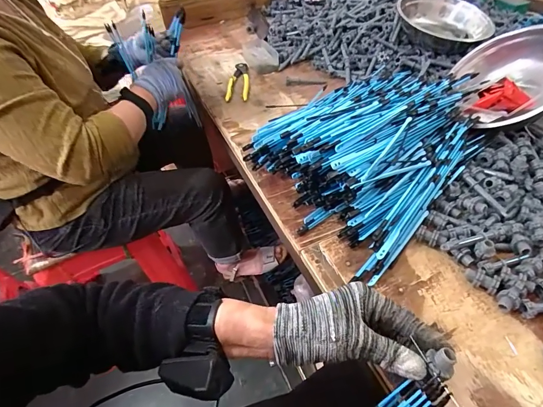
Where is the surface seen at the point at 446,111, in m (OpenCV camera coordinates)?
(0.283, -0.149, 0.550)

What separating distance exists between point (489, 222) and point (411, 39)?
57.5 centimetres

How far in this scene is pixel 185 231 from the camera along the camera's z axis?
1610 millimetres

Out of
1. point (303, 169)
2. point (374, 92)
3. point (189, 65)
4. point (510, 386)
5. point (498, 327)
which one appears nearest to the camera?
point (510, 386)

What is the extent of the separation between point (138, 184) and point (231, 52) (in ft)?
1.50

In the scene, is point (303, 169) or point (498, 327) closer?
point (498, 327)

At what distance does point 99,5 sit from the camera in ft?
6.75

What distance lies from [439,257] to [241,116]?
1.617 feet

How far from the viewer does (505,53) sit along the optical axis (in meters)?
0.65

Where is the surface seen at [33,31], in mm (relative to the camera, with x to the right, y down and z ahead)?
(-424, -308, 654)

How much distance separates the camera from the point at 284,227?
52.6 cm

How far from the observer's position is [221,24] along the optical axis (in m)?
1.16

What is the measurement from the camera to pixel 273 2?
1.17 m

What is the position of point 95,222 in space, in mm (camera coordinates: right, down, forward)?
(-385, 42, 799)

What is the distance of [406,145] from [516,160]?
17.8 centimetres

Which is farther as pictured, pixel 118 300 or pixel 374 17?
pixel 374 17

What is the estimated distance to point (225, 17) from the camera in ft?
3.78

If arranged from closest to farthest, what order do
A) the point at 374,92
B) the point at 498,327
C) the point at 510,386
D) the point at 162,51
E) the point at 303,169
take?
1. the point at 510,386
2. the point at 498,327
3. the point at 303,169
4. the point at 374,92
5. the point at 162,51

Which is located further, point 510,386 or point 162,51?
point 162,51

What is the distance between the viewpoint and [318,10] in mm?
1023

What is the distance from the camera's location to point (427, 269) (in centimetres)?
45.5

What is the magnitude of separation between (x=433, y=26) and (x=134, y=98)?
0.74 metres

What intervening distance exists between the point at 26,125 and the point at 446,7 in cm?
94.3
